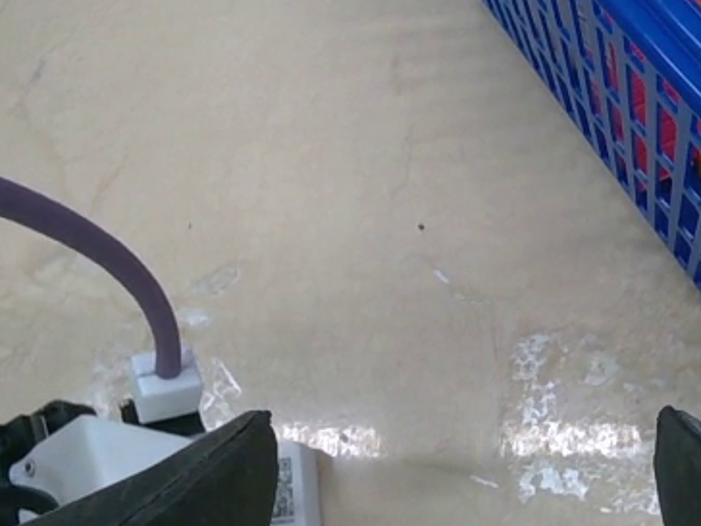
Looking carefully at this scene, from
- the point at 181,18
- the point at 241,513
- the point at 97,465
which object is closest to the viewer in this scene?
the point at 241,513

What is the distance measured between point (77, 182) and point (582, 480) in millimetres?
317

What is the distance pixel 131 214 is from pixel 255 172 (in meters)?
0.07

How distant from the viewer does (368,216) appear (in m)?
0.39

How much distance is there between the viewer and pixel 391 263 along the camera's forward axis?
37.3 centimetres

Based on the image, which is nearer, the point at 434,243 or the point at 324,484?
the point at 324,484

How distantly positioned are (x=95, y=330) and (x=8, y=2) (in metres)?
0.23

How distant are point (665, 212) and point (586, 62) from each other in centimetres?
6.8

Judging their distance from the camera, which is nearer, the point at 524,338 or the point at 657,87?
the point at 657,87

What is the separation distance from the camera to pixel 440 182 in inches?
14.97

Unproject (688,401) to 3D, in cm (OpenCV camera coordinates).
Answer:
(14.5, 5.9, 30.4)

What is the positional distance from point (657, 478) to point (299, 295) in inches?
10.35

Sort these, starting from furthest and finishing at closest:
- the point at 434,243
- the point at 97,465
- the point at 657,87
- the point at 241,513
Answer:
the point at 434,243 → the point at 97,465 → the point at 657,87 → the point at 241,513

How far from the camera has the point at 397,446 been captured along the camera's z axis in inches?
13.38

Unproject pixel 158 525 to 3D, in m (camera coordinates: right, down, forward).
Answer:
(-0.024, 0.033, 0.096)

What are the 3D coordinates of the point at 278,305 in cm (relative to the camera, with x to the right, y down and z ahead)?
(-3.5, 2.2, 38.5)

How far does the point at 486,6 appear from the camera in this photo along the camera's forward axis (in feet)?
1.33

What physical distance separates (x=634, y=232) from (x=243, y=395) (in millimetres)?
201

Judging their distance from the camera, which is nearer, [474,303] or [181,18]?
[474,303]

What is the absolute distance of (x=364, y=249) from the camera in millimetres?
380

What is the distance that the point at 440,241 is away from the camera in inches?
14.52

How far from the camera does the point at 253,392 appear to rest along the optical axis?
1.223 feet

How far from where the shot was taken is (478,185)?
373 millimetres
